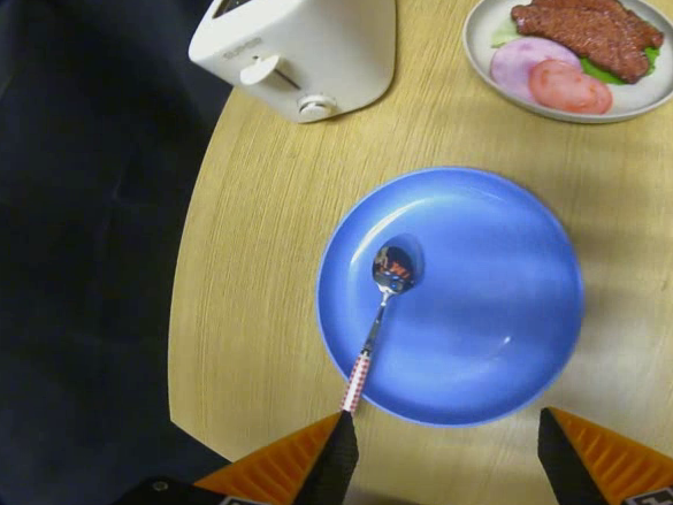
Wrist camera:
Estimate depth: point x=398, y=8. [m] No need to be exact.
0.35
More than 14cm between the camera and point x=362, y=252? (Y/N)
Y.
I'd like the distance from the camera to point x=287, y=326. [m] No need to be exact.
0.36
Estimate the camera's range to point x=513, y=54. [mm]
257
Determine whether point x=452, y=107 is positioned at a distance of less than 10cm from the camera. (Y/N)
N.
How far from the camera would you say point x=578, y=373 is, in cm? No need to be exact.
22
